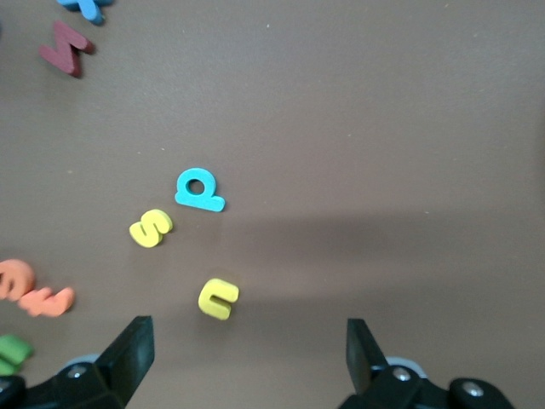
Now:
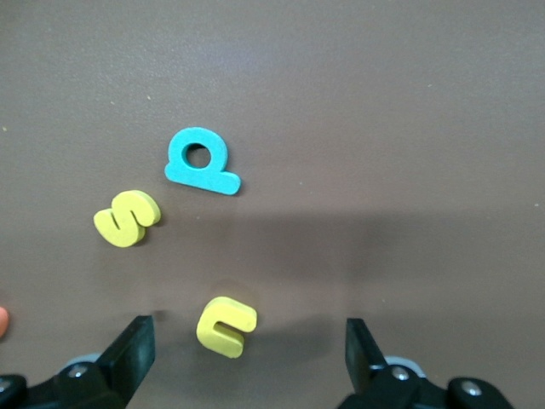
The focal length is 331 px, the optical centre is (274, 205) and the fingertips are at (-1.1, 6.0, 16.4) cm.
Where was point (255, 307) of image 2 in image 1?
[237, 285]
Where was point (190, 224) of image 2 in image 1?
[192, 231]
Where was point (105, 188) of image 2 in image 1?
[136, 208]
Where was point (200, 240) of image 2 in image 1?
[199, 241]
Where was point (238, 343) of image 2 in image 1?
[226, 310]
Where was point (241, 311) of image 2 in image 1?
[228, 288]
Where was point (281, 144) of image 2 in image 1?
[251, 177]
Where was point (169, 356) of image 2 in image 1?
[181, 319]
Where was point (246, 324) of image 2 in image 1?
[231, 296]
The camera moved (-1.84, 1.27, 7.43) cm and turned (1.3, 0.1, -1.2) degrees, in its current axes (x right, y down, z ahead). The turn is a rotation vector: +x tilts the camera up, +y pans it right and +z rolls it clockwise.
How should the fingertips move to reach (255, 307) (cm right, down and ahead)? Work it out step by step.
Same point in image 1: (237, 285)
Lens distortion: small
Without the rotation = (237, 285) rotated by (-1.3, -0.1, 1.2) degrees = (234, 292)
Disparity in x = 234 - 255 = -21 px
Pixels from centre = 234 - 274 = -40 px
Depth = (focal length * move right - pixels from centre * move ahead) / disparity = (331 * (-1.84) - (-40) * 7.43) / (-21) = (-609.04 - (-297.2)) / (-21) = -311.84 / (-21) = 14.8 cm
Right of the camera = (x - centre x) * depth / focal length = (255 - 274) * 14.8 / 331 = -0.8 cm
Down from the camera = (y - centre y) * depth / focal length = (307 - 205) * 14.8 / 331 = 4.6 cm
Offset = (right, down, depth) - fingertips = (-0.8, 4.6, 14.8) - (-1.1, 6.0, 16.4) = (0.3, -1.4, -1.6) cm
Would the fingertips close on that exact spot? maybe
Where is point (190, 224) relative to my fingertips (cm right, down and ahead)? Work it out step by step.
Same point in image 1: (192, 231)
Lens distortion: small
Without the rotation = (192, 231) rotated by (-1.3, -0.1, 1.2) degrees = (191, 237)
Disparity in y = 237 - 224 = 13 px
Pixels from centre = 237 - 205 = 32 px
Depth = (focal length * move down - pixels from centre * move ahead) / disparity = (331 * 1.27 - 32 * 7.43) / 13 = (420.37 - 237.76) / 13 = 182.61 / 13 = 14.0 cm
Right of the camera = (x - centre x) * depth / focal length = (190 - 274) * 14.0 / 331 = -3.6 cm
Down from the camera = (y - centre y) * depth / focal length = (224 - 205) * 14.0 / 331 = 0.8 cm
Offset = (right, down, depth) - fingertips = (-3.6, 0.8, 14.0) - (-1.1, 6.0, 16.4) = (-2.5, -5.2, -2.4) cm
Would the fingertips close on that exact spot? no
